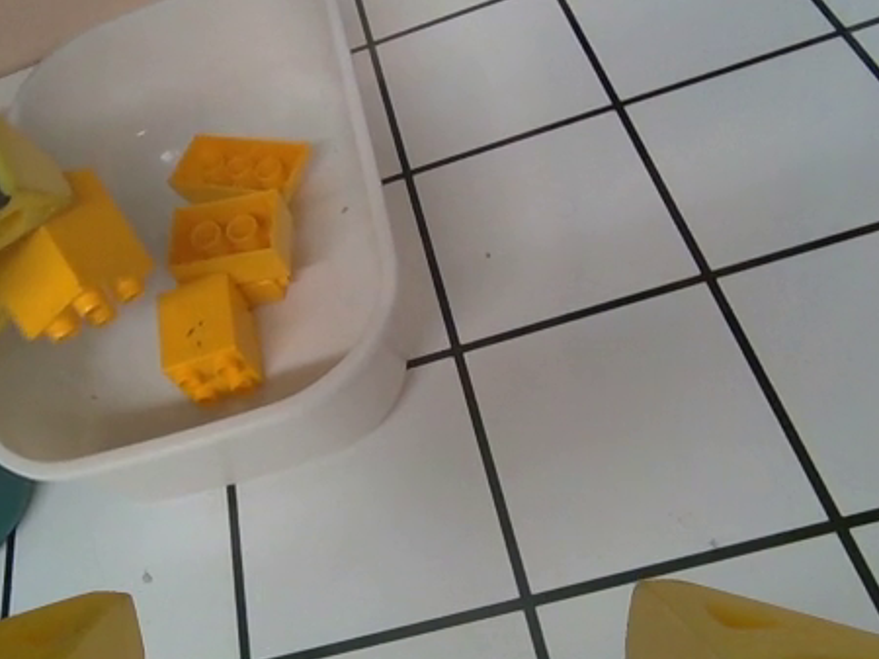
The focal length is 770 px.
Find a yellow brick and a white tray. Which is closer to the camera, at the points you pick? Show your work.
Yellow brick: pixel (209, 337), depth ≈ 30.0 cm
White tray: pixel (243, 53), depth ≈ 39.5 cm
Compare the depths: 30.0 < 39.5
Answer: yellow brick
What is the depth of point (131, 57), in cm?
38.9
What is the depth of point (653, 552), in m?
0.25
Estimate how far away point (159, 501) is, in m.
0.31
